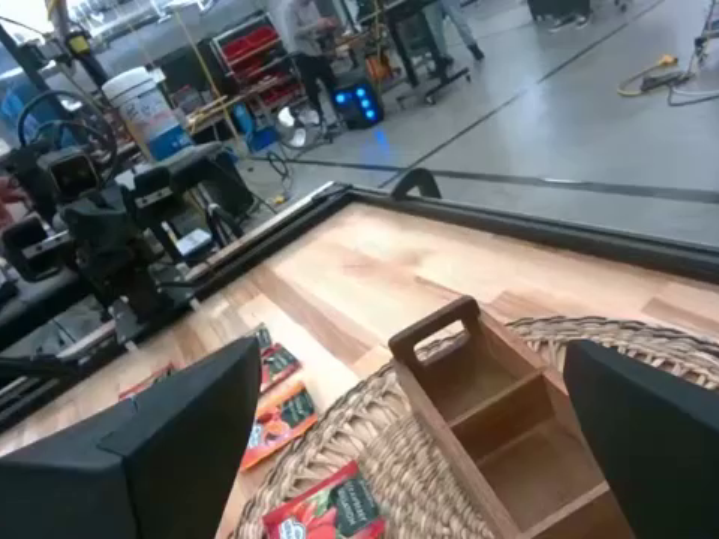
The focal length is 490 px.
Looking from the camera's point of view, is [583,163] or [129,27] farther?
[129,27]

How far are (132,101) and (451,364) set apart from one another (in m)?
1.035

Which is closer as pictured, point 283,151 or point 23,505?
point 23,505

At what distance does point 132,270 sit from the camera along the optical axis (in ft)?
2.310

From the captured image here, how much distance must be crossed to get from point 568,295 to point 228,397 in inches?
14.86

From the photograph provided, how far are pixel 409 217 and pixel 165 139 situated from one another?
722 millimetres

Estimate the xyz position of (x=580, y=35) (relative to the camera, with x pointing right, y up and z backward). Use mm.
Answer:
(1964, 2083, -4274)

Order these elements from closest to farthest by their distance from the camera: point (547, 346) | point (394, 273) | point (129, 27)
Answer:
point (547, 346), point (394, 273), point (129, 27)

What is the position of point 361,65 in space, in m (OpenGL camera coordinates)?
(0.021, 1.885, -4.491)

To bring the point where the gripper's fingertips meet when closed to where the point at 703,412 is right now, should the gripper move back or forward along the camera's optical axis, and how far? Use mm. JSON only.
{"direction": "back", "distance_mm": 39}

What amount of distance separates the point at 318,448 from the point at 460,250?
273 mm

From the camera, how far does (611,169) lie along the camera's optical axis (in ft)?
7.474

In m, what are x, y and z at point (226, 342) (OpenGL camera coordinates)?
(-0.164, -0.090, -0.605)

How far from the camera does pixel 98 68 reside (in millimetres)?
1374

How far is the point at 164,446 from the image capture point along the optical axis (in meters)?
0.068

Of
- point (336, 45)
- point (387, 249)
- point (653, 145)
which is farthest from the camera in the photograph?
point (336, 45)

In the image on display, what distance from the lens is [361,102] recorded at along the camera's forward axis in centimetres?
451.9

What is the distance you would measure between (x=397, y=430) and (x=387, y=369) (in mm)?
76

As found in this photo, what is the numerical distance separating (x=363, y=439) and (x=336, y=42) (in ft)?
14.769

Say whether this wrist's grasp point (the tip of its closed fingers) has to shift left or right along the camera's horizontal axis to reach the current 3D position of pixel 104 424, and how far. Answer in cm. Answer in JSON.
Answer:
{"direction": "left", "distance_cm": 4.8}

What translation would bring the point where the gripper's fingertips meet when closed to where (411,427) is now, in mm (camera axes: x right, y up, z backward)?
(26, -98, -249)

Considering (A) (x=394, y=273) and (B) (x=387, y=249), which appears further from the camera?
(B) (x=387, y=249)

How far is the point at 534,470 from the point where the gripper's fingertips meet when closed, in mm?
209

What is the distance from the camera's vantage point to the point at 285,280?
0.687 m

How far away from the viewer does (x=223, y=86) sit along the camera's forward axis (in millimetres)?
4259

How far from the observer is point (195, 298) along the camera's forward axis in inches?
29.40

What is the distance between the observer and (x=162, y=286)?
0.773 m
